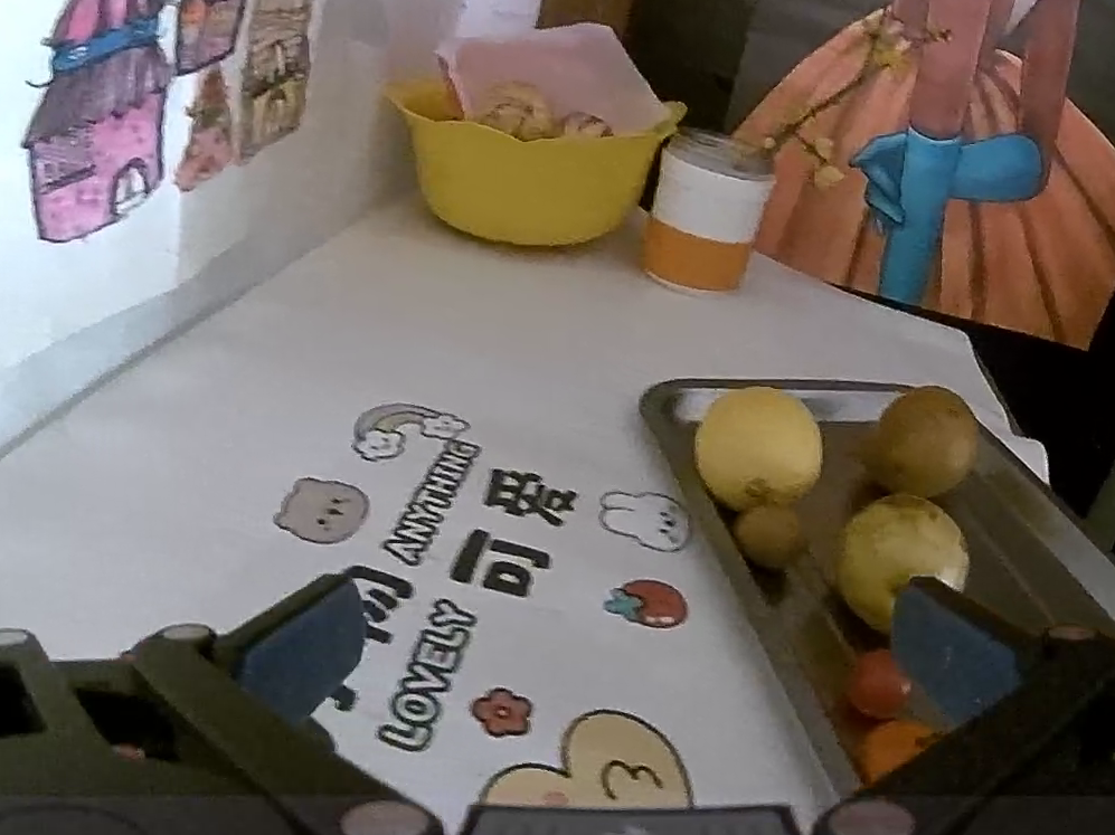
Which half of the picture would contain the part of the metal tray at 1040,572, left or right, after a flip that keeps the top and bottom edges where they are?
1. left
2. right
1.
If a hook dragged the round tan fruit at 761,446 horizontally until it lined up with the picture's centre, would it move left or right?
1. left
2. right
1.
